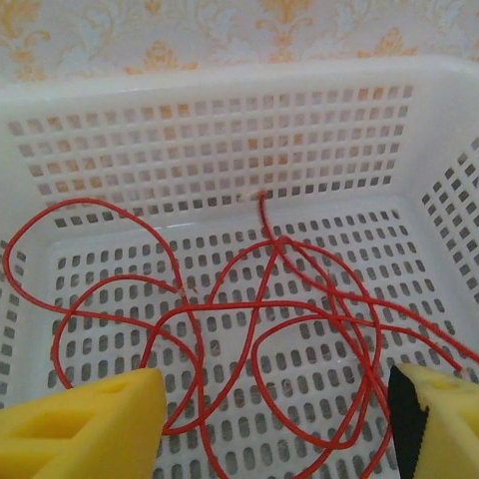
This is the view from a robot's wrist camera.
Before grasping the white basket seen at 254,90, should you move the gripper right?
No.
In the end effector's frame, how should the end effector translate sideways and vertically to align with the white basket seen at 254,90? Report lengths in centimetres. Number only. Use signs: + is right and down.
(-1.3, -5.1)
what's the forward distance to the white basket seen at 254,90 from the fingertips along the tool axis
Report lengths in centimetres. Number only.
18.3
